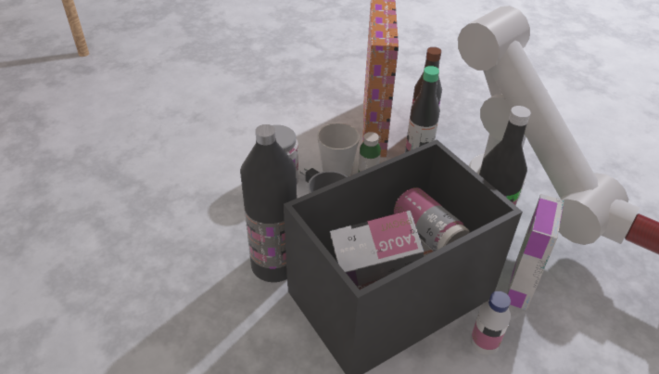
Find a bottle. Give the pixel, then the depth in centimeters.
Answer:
(369, 151), 120.1 centimeters

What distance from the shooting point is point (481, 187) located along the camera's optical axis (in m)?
0.934

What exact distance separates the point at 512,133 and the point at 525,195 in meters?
0.320

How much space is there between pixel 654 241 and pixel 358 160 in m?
0.594

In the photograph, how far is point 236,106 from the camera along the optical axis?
4.702 feet

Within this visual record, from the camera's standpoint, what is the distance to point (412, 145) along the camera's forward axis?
1.243 meters

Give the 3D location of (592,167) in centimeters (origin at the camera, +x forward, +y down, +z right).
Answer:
(129.3, -4.3, 57.8)

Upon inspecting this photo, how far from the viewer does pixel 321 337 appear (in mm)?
967

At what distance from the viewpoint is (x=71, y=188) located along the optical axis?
1.215 meters

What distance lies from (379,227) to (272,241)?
0.683ft

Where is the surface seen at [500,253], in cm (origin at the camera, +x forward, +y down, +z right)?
(93.5, 10.6, 27.1)

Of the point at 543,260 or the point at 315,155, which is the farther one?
the point at 315,155

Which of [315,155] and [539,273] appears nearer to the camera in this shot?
[539,273]

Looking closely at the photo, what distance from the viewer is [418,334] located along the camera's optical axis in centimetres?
95.3

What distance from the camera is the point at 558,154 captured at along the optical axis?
3.339ft

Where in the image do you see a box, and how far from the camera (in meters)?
(380, 69), 1.148 meters

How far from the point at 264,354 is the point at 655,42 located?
1455 millimetres

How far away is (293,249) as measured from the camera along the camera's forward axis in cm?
92.5

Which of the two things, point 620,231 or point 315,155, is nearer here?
point 620,231
